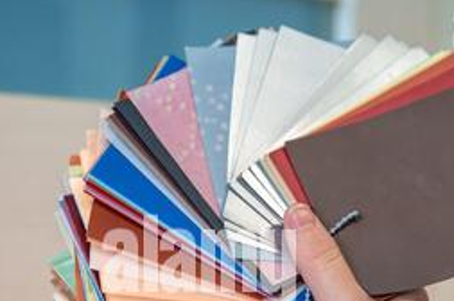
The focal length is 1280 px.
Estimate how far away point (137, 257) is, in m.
0.68
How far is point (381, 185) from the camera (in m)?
0.68
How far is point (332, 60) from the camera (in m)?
0.72
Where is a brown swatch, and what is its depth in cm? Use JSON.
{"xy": [435, 187], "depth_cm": 67.5}
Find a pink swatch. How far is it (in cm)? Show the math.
Position in the image: (176, 128)
Edge pixels: (157, 81), (218, 212)
Size in the image = sqrt((218 - 157)^2 + (212 - 81)^2) = 145 px
Actual size ≈ 7.8 cm
Depth = focal length * actual size / size in the image = 1280 * 7.8 / 145 = 68.9 cm
